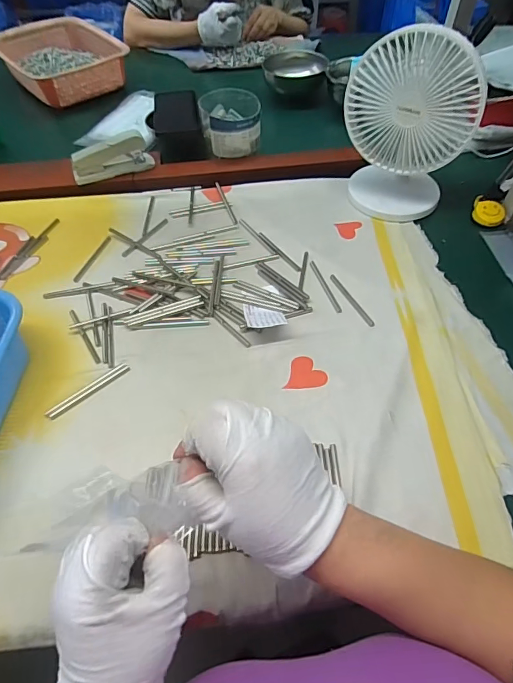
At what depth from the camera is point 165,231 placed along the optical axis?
2.029 feet

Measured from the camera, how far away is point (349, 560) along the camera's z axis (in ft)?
0.860

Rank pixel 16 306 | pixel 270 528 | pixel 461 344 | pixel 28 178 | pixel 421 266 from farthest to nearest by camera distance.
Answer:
1. pixel 28 178
2. pixel 421 266
3. pixel 461 344
4. pixel 16 306
5. pixel 270 528

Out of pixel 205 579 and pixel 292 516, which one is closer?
pixel 292 516

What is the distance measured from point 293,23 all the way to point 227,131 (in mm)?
652

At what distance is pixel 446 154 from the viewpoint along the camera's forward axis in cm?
54.4

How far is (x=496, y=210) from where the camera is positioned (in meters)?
0.606

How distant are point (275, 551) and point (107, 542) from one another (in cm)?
9.6

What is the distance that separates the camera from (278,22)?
3.473ft

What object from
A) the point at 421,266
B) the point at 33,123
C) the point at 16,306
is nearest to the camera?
the point at 16,306

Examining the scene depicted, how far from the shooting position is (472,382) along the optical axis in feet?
1.513

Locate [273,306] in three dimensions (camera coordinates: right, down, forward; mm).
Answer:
(21, -42, 524)

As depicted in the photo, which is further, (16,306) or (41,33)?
(41,33)

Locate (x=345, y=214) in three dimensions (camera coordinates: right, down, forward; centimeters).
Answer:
(13.0, -18.6, 62.9)

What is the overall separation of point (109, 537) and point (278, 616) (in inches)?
7.04

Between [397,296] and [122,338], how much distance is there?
33.9 centimetres

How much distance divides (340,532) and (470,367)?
0.288 metres

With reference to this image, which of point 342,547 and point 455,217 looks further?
point 455,217

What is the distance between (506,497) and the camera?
386 mm

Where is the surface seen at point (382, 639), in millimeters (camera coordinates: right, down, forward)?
(83, 196, 282)

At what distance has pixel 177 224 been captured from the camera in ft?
2.059

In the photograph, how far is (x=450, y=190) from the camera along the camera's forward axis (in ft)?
2.208

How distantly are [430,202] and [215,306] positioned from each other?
361 millimetres
